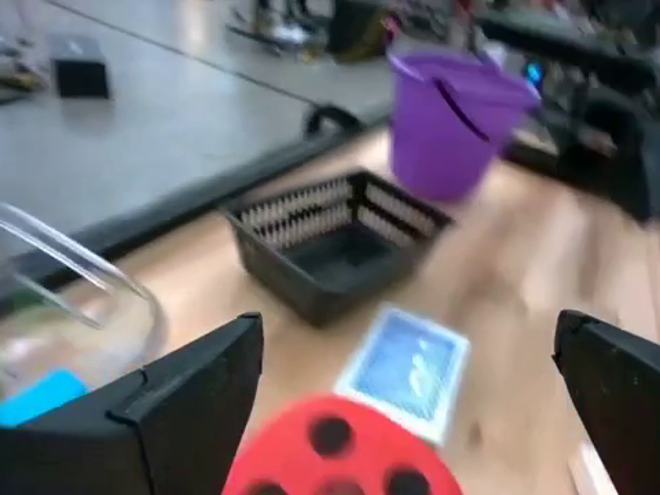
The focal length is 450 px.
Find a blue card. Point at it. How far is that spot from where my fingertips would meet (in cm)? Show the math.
Where the fingertips would meet: pixel (413, 330), depth ~ 11.0 cm
Blue card: pixel (403, 363), depth ~ 28.0 cm
Forward = object depth - fingertip depth = 28.0 - 11.0 = 17.0 cm
Right of the fingertips ~ 0.9 cm
Down from the fingertips ~ 5.1 cm
Distance = sqrt(forward**2 + right**2 + down**2) = sqrt(17.0**2 + 0.9**2 + 5.1**2) = 17.8 cm
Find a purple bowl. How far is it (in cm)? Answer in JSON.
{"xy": [451, 116], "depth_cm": 43.0}
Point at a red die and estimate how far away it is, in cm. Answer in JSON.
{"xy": [343, 447], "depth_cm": 15.8}
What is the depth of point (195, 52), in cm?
364.7
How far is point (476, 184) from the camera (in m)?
0.514
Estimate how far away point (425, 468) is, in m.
0.157
